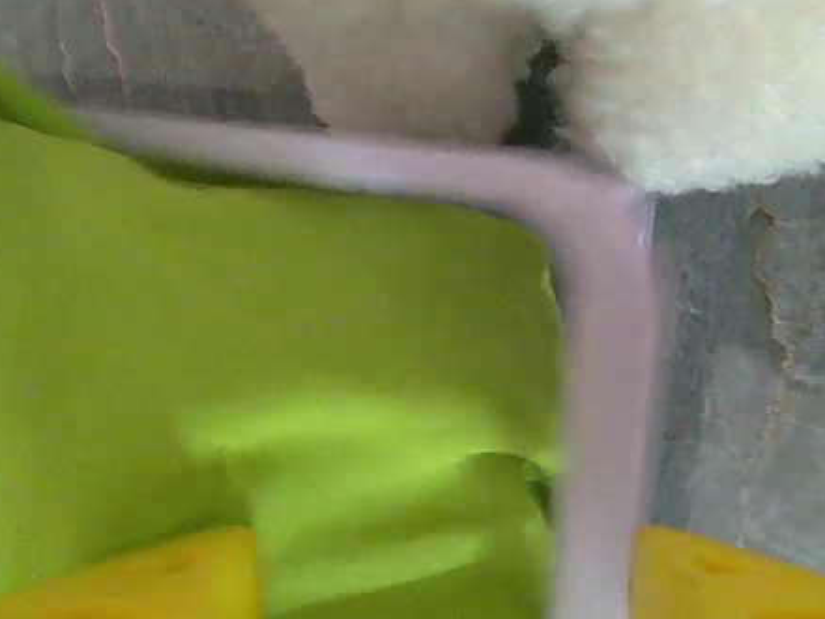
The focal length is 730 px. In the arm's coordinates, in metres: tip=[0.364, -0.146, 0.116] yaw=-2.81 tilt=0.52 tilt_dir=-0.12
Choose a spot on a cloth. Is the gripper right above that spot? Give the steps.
Cloth: pixel (101, 358)
Going straight down, the gripper lands at: (513, 485)
Error right in the image ≈ -0.042 m
Error up in the image ≈ 0.025 m
Image right, in the arm's axes = (cos(yaw), sin(yaw)) = (cos(-2.81), sin(-2.81)) = (-0.946, -0.326)
Image up, in the arm's axes = (-sin(yaw), cos(yaw)) = (0.326, -0.946)
Move = error right × image right + error up × image up = -0.042 × (-0.946, -0.326) + 0.025 × (0.326, -0.946) = (0.048, -0.010) m
New position = tip + move = (0.364, -0.146) + (0.048, -0.010) = (0.412, -0.156) m
Length of the move = √(0.048² + (-0.010)²) = 0.049 m
Lined up (within 0.02 m)? 0.049 ≥ 0.02, so no
